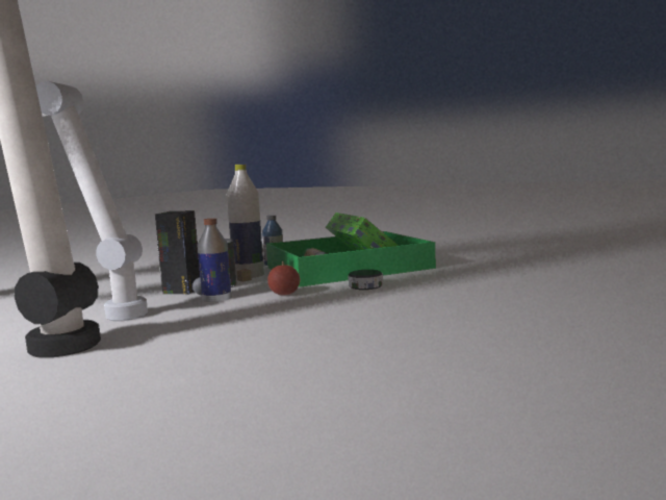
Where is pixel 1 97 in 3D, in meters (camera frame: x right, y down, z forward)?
(-0.543, -0.250, 0.890)

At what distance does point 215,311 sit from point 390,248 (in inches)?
20.10

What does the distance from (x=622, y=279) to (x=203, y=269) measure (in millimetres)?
983

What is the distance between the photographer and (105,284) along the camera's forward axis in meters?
1.508

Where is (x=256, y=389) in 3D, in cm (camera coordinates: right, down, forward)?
(-10.7, 19.4, 75.8)

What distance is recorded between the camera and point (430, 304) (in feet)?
3.759

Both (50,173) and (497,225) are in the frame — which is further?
(497,225)

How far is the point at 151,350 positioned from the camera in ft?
3.090

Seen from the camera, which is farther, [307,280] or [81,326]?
[307,280]

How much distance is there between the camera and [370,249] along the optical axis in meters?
1.426

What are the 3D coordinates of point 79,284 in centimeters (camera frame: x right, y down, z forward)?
(-44.8, 6.2, 96.0)

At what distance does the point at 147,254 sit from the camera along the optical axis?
6.595 feet

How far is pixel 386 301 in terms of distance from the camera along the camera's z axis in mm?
1188

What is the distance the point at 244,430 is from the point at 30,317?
0.515 m

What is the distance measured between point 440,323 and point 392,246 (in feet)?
1.655

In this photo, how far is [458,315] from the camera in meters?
1.062

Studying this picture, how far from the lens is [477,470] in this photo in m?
0.538

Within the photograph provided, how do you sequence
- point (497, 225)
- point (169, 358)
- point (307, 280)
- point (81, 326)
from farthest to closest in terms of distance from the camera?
point (497, 225), point (307, 280), point (81, 326), point (169, 358)

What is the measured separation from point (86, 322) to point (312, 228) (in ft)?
5.251

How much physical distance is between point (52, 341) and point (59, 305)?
0.063m

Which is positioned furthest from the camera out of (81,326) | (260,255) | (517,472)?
(260,255)

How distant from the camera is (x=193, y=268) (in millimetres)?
1366

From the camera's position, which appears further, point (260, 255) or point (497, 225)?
point (497, 225)
